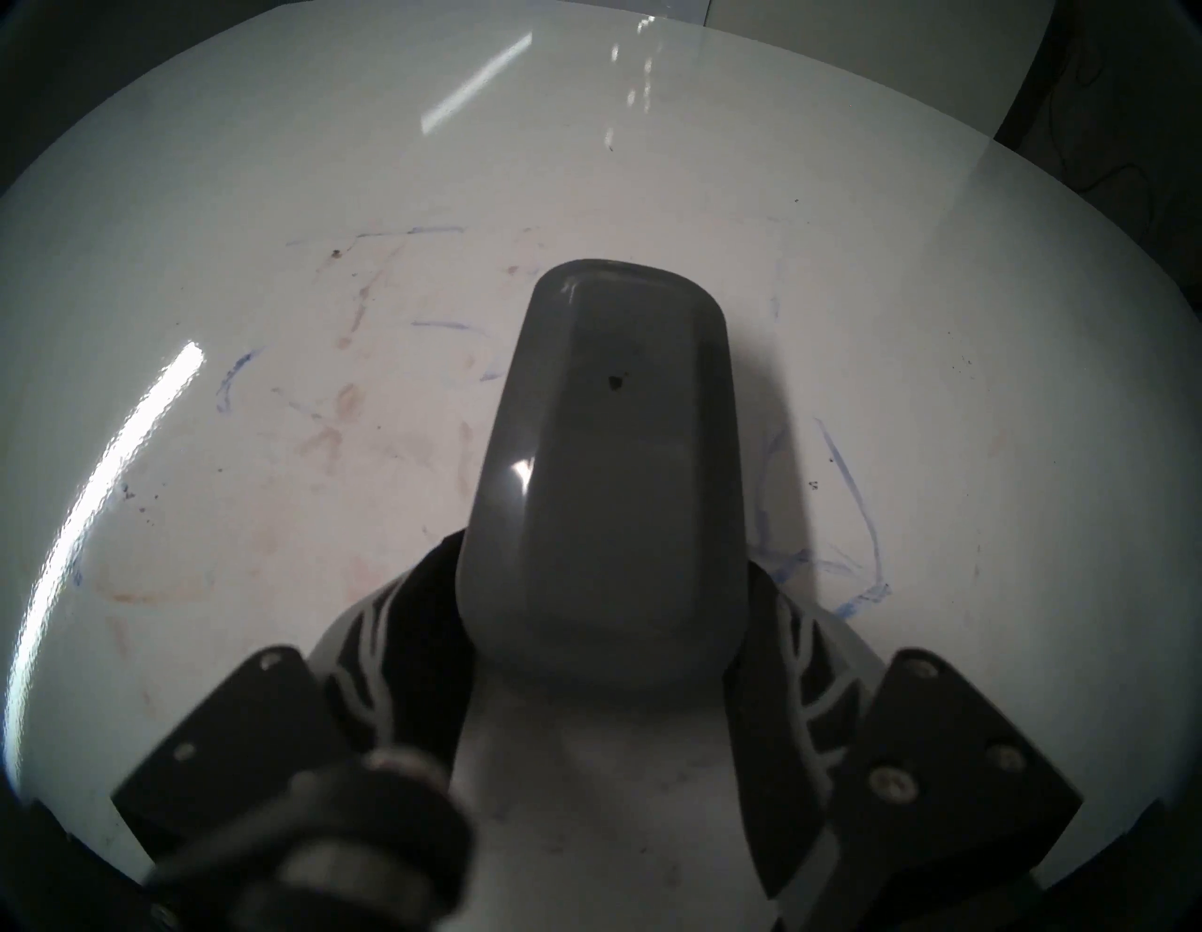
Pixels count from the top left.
**Question:** depth of the eraser at x=604, y=456
**Answer:** 9.9 centimetres.

**Question:** Can you estimate how wide the eraser at x=604, y=456 actually is?
**Answer:** 5.9 centimetres.

